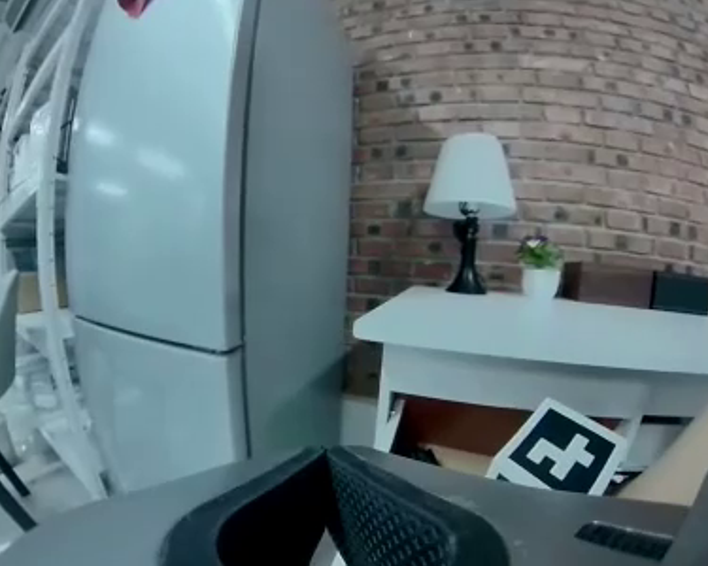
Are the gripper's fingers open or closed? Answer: Closed, tips together
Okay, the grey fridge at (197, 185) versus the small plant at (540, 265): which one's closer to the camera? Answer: The grey fridge sits closer.
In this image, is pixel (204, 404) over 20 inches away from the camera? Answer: No
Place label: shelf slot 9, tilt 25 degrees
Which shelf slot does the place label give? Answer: The label gives shelf slot 9.
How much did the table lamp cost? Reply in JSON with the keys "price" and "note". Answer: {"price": null, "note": "The photo can't show what the lamp cost."}
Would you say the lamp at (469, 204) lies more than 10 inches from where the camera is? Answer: Yes
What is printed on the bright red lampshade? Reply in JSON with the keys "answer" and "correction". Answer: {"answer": null, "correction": "The lampshade is white, not bright red, and it looks plain."}
